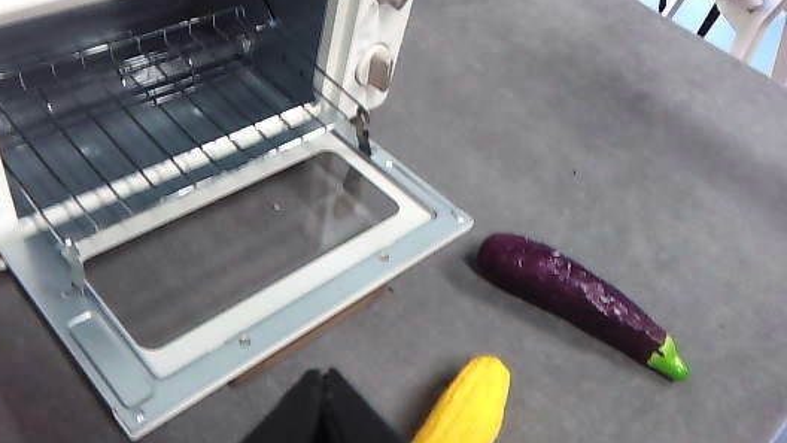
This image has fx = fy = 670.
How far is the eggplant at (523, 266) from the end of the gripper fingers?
41.5 centimetres

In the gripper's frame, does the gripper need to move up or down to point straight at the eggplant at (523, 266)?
down

